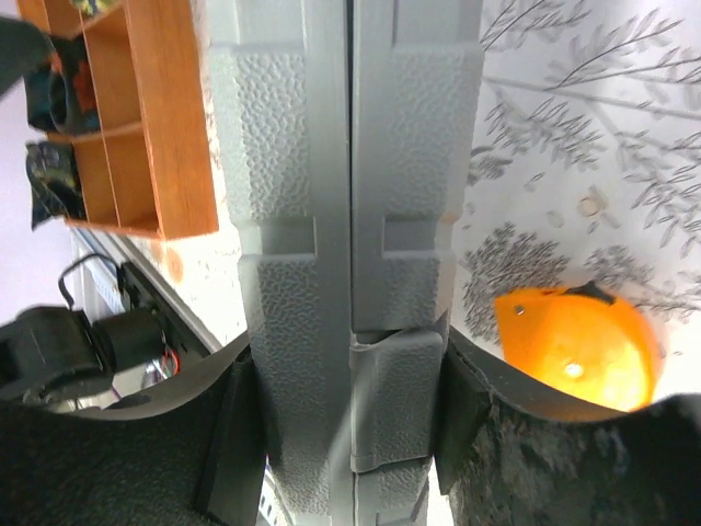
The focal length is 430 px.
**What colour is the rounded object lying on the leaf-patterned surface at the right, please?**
The rounded object is bright orange.

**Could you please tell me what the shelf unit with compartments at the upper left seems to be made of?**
Wood, it seems

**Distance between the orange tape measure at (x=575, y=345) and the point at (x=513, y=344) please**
Approx. 2.6 centimeters.

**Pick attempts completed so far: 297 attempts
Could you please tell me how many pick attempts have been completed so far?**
So far, 297 pick attempts have been completed.

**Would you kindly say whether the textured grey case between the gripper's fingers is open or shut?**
It looks shut

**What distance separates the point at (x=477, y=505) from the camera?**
Approx. 8.6 centimeters.

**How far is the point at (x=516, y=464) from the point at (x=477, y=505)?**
Approx. 2.8 centimeters.

